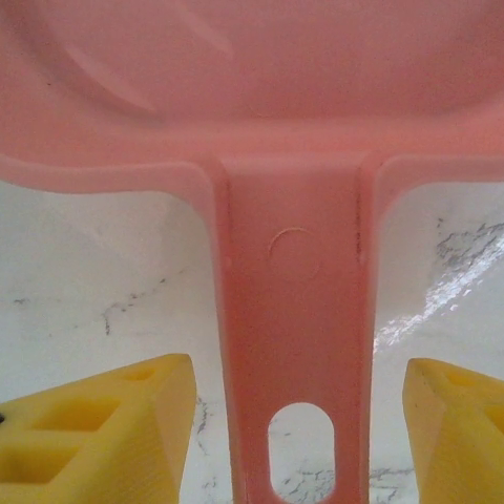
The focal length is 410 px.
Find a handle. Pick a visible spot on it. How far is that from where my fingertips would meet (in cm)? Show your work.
Where the fingertips would meet: at (300, 378), depth ≈ 9.5 cm
Handle: at (294, 251), depth ≈ 7.3 cm
Ahead = object depth - fingertip depth = 7.3 - 9.5 = -2.2 cm
Right of the fingertips ≈ -0.1 cm
Down from the fingertips ≈ -2.9 cm
Straight-line distance = √(ahead² + right² + down²) = √((-2.2)² + (-0.1)² + (-2.9)²) = 3.6 cm
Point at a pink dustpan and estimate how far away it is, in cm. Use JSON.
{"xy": [288, 116], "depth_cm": 9.0}
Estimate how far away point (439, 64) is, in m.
0.087
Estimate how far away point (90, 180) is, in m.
0.062
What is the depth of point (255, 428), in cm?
8.3
